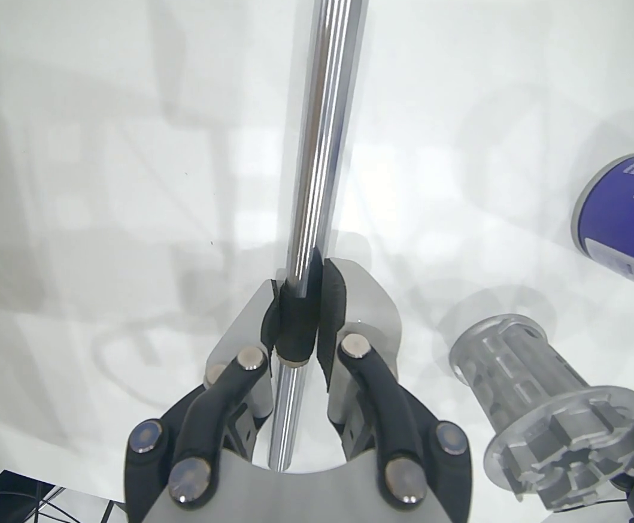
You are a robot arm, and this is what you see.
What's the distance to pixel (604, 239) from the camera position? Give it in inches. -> 4.3 inches
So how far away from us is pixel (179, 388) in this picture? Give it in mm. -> 166 millimeters
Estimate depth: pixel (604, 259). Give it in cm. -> 11.2 centimeters
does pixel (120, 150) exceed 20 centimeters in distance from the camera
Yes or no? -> no
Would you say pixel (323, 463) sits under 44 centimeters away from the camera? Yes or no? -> yes
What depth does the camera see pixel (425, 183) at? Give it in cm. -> 12.1 centimeters
